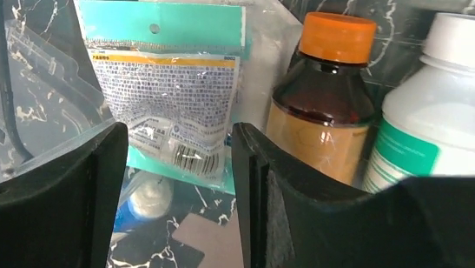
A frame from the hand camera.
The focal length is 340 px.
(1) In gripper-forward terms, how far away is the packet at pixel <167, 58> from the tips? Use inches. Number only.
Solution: 1.2
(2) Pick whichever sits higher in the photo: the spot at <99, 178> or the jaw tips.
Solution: the jaw tips
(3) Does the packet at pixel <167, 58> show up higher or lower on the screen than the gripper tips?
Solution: higher
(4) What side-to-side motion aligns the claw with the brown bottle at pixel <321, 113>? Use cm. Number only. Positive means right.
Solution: 5.9
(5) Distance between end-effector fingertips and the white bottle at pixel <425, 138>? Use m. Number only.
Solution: 0.095
